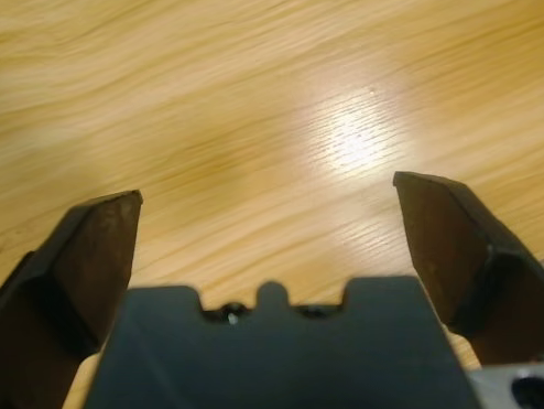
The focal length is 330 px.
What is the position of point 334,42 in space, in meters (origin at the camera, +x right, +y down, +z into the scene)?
(0.038, -0.099, 0.203)

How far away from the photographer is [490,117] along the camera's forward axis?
0.759 ft

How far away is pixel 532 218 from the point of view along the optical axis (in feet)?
0.837

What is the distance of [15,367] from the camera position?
6.3 cm

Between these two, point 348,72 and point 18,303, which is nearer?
point 18,303

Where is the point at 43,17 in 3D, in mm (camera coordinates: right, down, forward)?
(-123, -101, 172)

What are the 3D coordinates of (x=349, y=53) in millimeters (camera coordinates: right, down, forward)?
(48, -94, 206)

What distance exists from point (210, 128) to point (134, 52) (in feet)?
0.192

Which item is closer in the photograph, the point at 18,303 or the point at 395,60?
the point at 18,303

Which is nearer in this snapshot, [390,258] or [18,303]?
[18,303]

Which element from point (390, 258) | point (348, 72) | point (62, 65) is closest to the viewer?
point (62, 65)

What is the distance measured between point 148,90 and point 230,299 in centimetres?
14.3

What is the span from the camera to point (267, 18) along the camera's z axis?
193mm

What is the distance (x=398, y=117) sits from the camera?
0.721 ft

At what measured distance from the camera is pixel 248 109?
20.2 centimetres

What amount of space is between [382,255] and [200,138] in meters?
0.151

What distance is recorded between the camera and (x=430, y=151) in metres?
0.229

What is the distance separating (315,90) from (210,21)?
2.88 inches

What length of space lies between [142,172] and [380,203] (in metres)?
0.159

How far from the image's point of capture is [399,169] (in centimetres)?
22.7

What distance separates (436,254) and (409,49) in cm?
16.8

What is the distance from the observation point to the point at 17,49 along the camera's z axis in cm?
17.3

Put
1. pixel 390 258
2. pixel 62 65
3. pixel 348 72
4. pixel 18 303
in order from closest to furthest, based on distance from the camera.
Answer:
1. pixel 18 303
2. pixel 62 65
3. pixel 348 72
4. pixel 390 258
